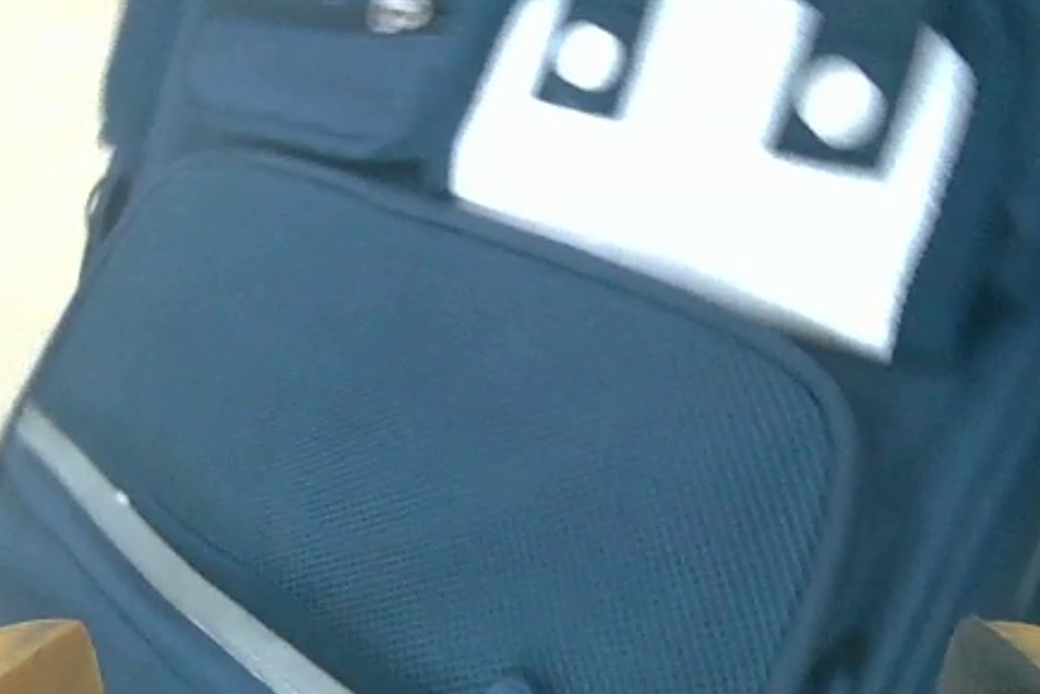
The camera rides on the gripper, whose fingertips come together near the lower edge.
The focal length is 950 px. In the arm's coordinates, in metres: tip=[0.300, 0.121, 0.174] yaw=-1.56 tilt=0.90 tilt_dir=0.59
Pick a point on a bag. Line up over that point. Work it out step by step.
Bag: at (683, 212)
Spot straight below the gripper: (844, 617)
Error right in the image ≈ -0.027 m
Error up in the image ≈ 0.085 m
Image right, in the arm's axes = (cos(yaw), sin(yaw)) = (cos(-1.56), sin(-1.56)) = (0.011, -1.000)
Image up, in the arm's axes = (-sin(yaw), cos(yaw)) = (1.000, 0.011)
Move = error right × image right + error up × image up = -0.027 × (0.011, -1.000) + 0.085 × (1.000, 0.011) = (0.085, 0.028) m
Goal = tip + move = (0.300, 0.121) + (0.085, 0.028) = (0.385, 0.149) m
Length of the move = √(0.085² + 0.028²) = 0.089 m
Lined up before the move (within 0.02 m)? 0.089 ≥ 0.02, so no
